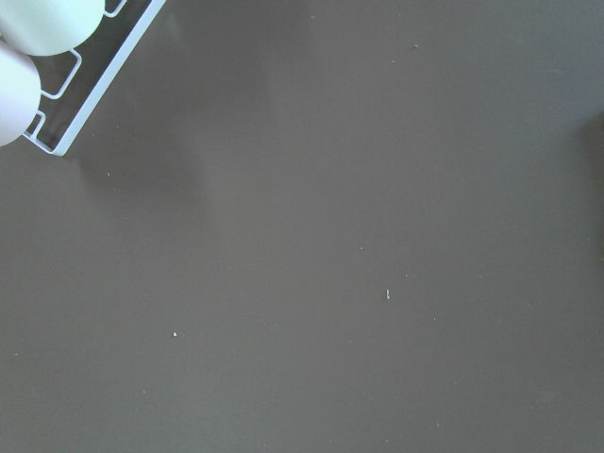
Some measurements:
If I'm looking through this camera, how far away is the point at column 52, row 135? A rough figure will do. 39 cm
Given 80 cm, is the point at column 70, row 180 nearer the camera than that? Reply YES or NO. YES
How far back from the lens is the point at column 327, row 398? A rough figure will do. 37 cm
